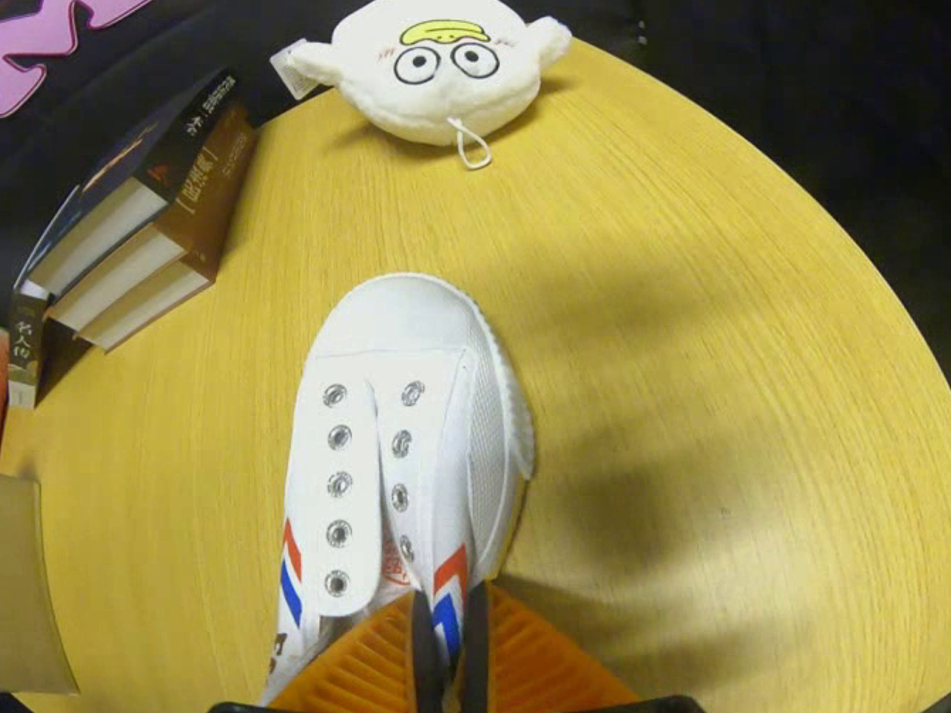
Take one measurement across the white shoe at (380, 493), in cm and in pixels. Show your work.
True size ≈ 8.2 cm
Edges: (287, 483), (518, 508)
Apparent size = √((518 − 287)² + (508 − 483)²) = 232 px
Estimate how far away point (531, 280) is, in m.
0.21
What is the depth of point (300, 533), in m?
0.15
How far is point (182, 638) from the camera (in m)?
0.22
